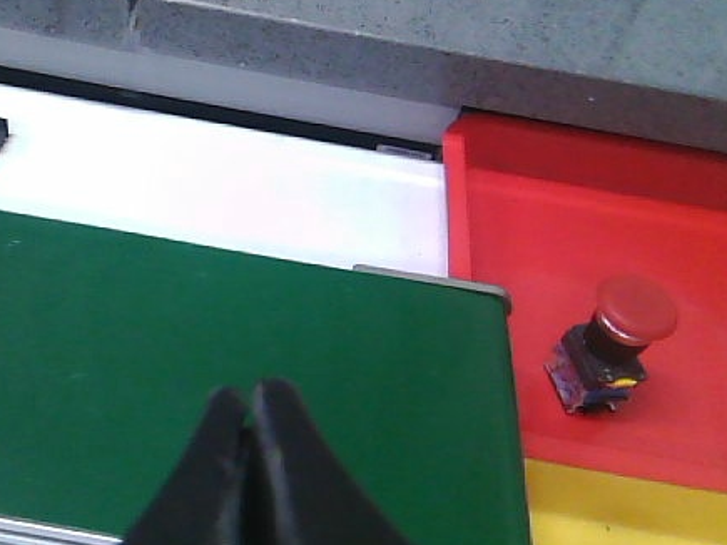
Question: How far is the yellow tray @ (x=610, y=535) in front of your fingers, counting only the direction they point?
Answer: Approx. 22.2 centimetres.

Question: Measure how far the red button is from the gripper's fingertips.
Answer: It's 33.5 centimetres.

Question: How big a vertical shift, in the end effector's frame, aims the gripper at the yellow tray?
Answer: Target offset 20.6 centimetres down.

